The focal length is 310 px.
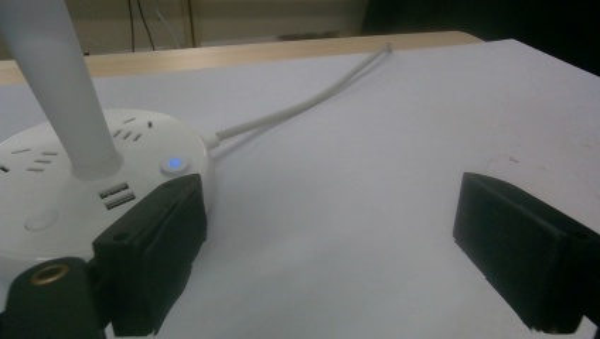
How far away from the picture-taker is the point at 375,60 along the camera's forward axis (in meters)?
0.386

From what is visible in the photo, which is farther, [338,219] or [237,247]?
[338,219]

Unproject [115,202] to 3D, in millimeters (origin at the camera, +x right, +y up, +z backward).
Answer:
(-90, -16, -148)

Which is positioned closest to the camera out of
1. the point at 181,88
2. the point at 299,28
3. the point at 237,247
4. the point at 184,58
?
the point at 237,247

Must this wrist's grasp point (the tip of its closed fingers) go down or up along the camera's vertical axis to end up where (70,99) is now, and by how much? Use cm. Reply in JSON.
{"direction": "up", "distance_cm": 3.7}

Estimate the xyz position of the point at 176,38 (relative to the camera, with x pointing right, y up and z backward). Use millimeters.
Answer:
(-518, 547, -1274)

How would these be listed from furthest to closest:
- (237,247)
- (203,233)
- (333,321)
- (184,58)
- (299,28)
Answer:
(299,28) > (184,58) > (237,247) > (333,321) > (203,233)

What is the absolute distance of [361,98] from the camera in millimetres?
311

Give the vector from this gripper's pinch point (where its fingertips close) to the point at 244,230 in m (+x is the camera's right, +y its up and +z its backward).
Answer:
(-0.043, -0.029, -0.067)

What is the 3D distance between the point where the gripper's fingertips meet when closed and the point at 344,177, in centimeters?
11.4

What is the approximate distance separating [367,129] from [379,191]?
0.075 metres

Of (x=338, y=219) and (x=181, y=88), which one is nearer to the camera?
(x=338, y=219)

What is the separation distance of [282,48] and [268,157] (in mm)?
248

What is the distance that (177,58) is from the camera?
365 mm

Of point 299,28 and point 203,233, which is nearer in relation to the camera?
point 203,233

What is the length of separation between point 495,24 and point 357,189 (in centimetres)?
97.4

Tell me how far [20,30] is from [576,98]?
0.524 metres

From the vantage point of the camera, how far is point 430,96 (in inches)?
13.15

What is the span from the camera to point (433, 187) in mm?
229

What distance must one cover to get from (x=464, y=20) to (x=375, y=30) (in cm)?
54.0

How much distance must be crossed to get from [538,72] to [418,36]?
187 millimetres

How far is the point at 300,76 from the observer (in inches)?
12.83

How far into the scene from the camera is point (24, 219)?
0.135 metres

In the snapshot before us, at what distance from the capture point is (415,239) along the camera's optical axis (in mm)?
192

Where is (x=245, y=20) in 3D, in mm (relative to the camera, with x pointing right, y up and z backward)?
(-250, 682, -1394)

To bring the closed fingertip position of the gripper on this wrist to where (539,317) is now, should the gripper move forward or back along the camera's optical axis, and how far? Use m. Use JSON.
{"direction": "back", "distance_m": 0.049}

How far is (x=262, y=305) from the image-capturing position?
5.91 inches
